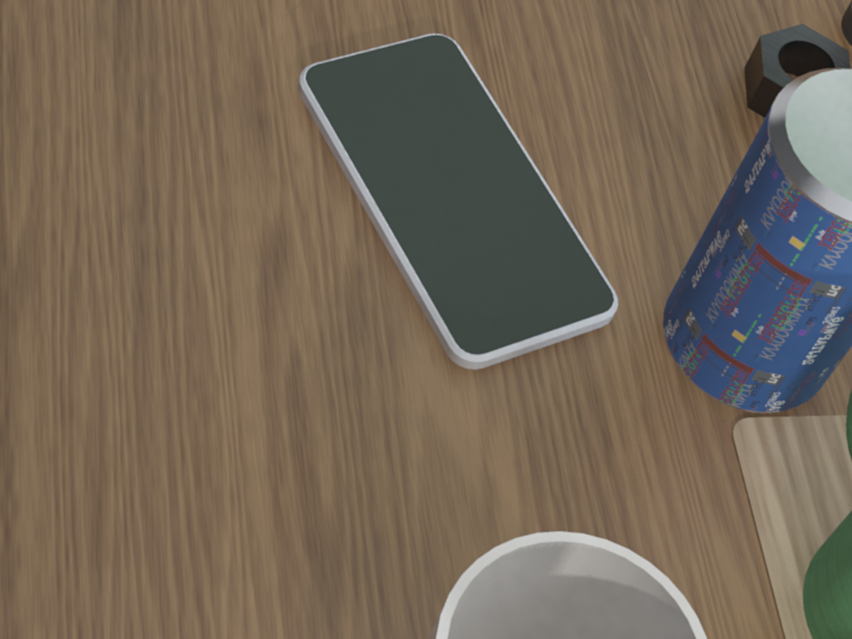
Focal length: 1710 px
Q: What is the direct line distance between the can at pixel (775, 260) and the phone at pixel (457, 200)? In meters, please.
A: 0.137
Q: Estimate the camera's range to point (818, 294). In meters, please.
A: 0.562
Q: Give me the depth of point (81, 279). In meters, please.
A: 0.607
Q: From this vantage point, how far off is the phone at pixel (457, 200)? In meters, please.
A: 0.647
